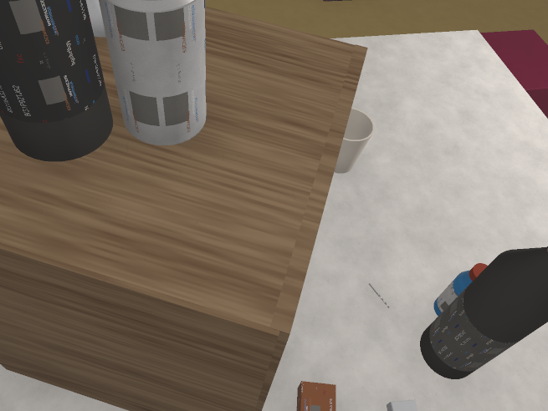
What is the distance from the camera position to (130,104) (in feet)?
1.118

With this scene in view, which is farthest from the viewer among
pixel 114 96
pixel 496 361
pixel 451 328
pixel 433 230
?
pixel 433 230

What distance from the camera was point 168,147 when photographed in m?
0.372

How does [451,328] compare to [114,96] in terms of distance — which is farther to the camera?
[451,328]

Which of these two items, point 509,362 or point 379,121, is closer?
point 509,362

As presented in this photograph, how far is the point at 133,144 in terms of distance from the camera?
14.57 inches

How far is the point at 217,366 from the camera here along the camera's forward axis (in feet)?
1.228

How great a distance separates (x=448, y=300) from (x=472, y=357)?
0.365ft

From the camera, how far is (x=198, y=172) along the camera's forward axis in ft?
1.184

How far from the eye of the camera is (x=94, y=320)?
0.369m

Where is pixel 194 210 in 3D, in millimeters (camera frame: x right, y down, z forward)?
(-57, 4, 340)

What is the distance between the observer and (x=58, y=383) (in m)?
0.624

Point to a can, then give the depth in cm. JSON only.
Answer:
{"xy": [156, 44], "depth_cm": 29.5}

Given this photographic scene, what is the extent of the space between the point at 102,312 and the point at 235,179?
0.455ft

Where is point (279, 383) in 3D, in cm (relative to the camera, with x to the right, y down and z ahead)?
(0.8, 25.4, 67.8)

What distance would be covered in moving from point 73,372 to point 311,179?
1.248 ft

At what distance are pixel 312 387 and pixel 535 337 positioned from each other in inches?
15.32

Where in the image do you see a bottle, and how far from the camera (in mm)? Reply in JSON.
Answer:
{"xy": [501, 306], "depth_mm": 539}

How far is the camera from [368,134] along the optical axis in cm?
87.5
